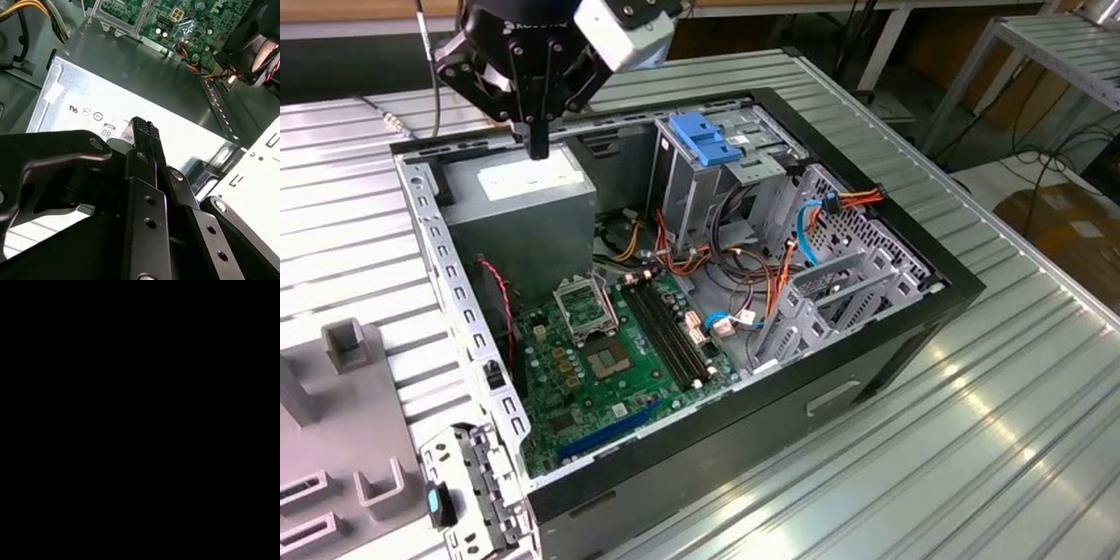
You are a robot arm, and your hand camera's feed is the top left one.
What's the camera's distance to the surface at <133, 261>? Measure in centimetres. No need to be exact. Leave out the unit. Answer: 7
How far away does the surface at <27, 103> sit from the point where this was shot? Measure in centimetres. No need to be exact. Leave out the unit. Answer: 32
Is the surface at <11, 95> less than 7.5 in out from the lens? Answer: no
